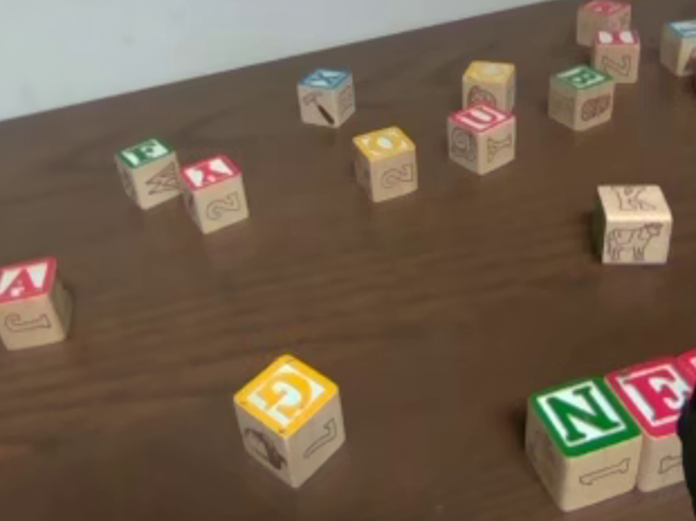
(1) What gripper opening do I need for the yellow-faced cube at 387,165 in centimetres?
Solution: 4
(2) Report the depth value at the yellow-faced cube at 387,165. Report lengths in centimetres.
Solution: 42
